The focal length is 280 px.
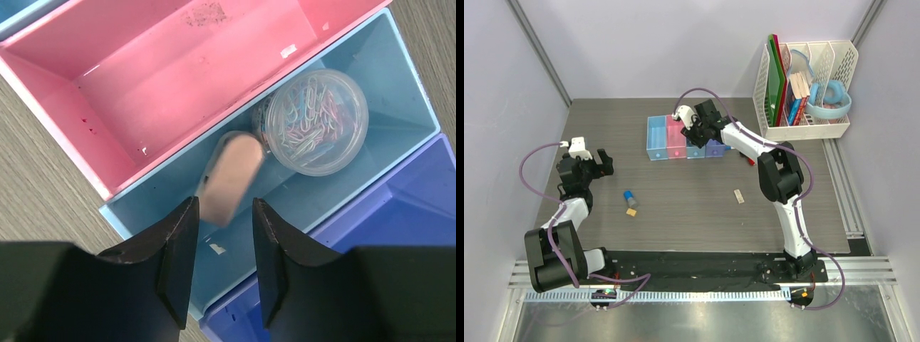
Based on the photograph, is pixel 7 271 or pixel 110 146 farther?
pixel 110 146

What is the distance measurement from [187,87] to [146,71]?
0.090ft

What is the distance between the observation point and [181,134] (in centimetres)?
19.1

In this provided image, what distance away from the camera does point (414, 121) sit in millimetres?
162

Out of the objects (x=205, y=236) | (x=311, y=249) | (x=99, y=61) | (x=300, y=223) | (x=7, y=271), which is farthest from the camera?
(x=205, y=236)

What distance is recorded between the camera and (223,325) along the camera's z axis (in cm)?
15.5

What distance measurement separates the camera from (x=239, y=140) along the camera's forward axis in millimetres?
157

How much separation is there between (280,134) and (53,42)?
12.1cm

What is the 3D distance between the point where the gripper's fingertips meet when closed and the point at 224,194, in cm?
1.5

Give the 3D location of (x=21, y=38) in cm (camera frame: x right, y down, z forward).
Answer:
(-8.2, -5.2, 10.9)

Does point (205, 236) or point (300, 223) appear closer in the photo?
point (300, 223)

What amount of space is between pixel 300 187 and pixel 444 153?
0.084m

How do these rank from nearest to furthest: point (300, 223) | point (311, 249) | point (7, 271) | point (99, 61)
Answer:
point (7, 271) → point (311, 249) → point (300, 223) → point (99, 61)

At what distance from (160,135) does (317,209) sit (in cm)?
11.1

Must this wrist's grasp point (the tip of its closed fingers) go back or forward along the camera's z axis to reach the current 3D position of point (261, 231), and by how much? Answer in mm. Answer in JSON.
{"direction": "back", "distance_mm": 37}

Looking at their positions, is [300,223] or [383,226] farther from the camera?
[383,226]

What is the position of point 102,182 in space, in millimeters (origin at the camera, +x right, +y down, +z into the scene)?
(-53, 5, 115)

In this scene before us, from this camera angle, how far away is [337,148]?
165mm

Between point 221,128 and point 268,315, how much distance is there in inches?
5.18

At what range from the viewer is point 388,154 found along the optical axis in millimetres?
159

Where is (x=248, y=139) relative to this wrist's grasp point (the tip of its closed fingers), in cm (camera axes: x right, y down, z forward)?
(1.4, -3.6, 0.8)

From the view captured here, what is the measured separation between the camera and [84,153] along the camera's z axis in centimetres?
11.7

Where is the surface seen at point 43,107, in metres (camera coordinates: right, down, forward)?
(-0.074, -0.025, 0.109)

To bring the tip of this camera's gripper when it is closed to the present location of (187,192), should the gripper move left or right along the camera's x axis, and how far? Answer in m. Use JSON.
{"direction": "left", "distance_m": 0.027}

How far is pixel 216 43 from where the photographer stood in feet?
0.615

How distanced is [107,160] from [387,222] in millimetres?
207

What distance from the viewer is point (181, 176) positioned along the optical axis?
197mm
